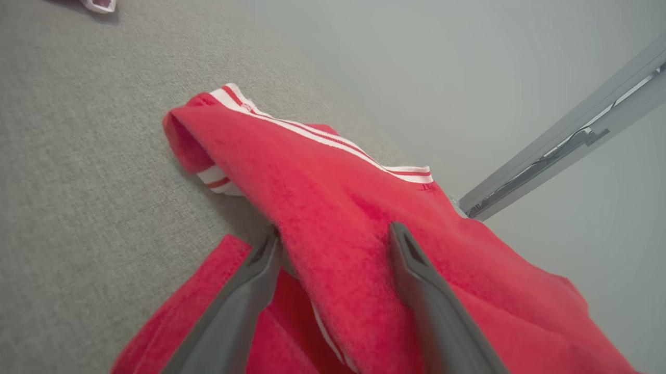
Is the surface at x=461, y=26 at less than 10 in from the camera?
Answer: No
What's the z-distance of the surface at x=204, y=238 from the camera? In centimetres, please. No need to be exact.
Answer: Roughly 13 cm
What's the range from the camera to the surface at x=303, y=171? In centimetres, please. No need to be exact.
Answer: Roughly 10 cm
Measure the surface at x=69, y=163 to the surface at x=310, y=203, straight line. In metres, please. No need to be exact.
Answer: Roughly 0.12 m
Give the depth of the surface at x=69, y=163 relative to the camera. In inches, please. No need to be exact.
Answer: Roughly 5 in
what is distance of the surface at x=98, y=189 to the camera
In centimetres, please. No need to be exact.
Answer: Roughly 12 cm
